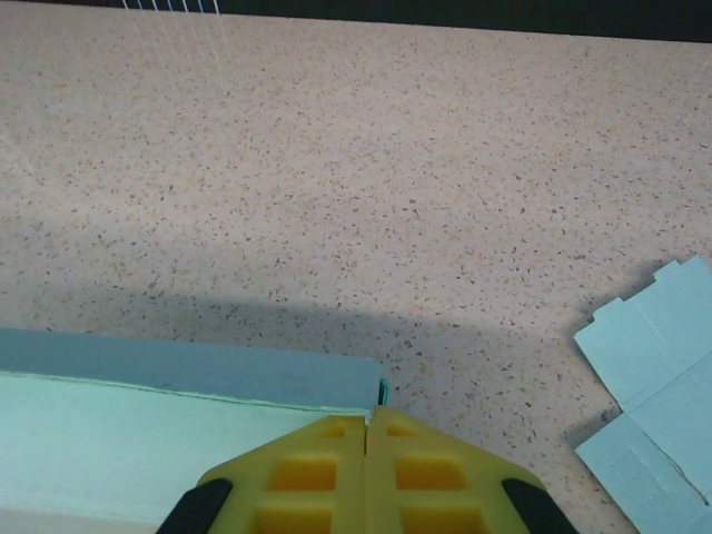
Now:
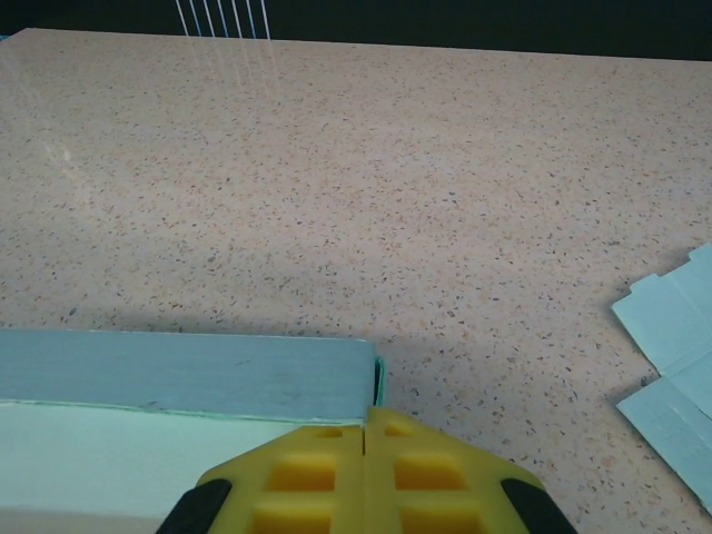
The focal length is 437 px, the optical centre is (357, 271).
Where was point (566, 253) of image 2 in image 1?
[530, 269]
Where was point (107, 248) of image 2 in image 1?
[36, 274]
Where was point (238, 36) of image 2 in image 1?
[184, 9]
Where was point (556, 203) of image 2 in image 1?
[522, 210]
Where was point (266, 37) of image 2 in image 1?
[214, 11]
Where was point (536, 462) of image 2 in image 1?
hidden
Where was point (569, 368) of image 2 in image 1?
[528, 404]
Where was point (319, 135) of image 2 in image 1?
[272, 132]
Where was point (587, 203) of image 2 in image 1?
[554, 210]
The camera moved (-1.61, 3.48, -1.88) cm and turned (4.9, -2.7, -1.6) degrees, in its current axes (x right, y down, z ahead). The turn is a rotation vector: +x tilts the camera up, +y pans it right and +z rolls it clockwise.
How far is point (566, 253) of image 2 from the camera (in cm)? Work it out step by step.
In image 1: (530, 269)
Lens distortion: small
Without the rotation = (530, 269) rotated by (-4.9, 2.7, 1.6) degrees = (554, 312)
Shift in y = 312 - 253 = 59 px
Pixels from centre = 312 - 271 = 41 px
Depth = (focal length * move down - pixels from centre * move ahead) / shift = (437 * 3.48 - 41 * (-1.88)) / 59 = (1520.76 - (-77.08)) / 59 = 1597.84 / 59 = 27.1 cm
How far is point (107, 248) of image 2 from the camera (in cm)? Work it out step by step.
In image 1: (36, 274)
Lens distortion: small
Without the rotation = (36, 274) rotated by (-4.9, 2.7, 1.6) degrees = (65, 302)
Shift in y = 302 - 248 = 54 px
Pixels from centre = 302 - 271 = 31 px
Depth = (focal length * move down - pixels from centre * move ahead) / shift = (437 * 3.48 - 31 * (-1.88)) / 54 = (1520.76 - (-58.28)) / 54 = 1579.04 / 54 = 29.2 cm
